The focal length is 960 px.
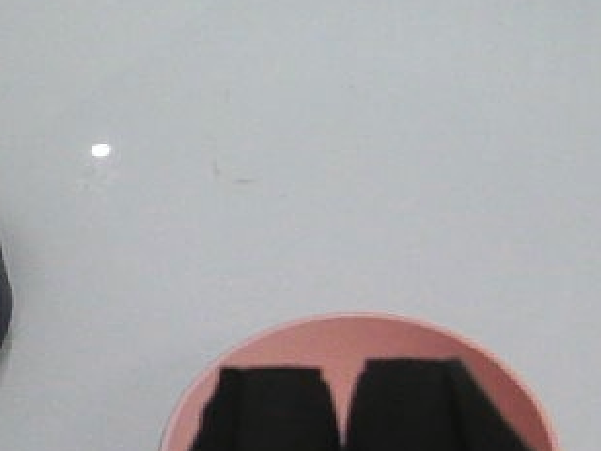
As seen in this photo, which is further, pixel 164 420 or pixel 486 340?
pixel 486 340

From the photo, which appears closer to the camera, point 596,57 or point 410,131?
point 410,131

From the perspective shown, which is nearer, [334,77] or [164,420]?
[164,420]

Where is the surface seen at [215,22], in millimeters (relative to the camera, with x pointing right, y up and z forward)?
(-67, 161, 757)

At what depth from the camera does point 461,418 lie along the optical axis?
3.89 inches

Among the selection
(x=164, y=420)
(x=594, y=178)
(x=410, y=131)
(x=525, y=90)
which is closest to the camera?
(x=164, y=420)

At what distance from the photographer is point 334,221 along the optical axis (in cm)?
53.4

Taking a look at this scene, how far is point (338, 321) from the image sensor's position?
0.379 m

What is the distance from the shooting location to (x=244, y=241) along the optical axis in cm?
52.1

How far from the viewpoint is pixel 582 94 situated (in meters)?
0.644

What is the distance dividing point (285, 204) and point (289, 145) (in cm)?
6.6

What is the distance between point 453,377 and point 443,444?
0.041ft

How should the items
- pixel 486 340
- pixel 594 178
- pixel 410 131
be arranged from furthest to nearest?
pixel 410 131
pixel 594 178
pixel 486 340

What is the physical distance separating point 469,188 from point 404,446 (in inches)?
18.48

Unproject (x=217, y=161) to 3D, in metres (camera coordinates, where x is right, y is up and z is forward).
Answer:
(-0.051, 0.040, 0.588)

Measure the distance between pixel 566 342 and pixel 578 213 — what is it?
0.353ft

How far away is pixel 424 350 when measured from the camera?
1.242 ft

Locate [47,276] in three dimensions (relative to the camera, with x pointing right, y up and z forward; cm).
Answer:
(-13.0, -2.6, 49.9)

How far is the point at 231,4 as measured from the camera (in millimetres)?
785

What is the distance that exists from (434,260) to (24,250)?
0.715 feet

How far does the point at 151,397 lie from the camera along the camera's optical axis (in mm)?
429

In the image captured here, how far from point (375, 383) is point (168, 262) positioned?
406mm

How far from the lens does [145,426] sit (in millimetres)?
416
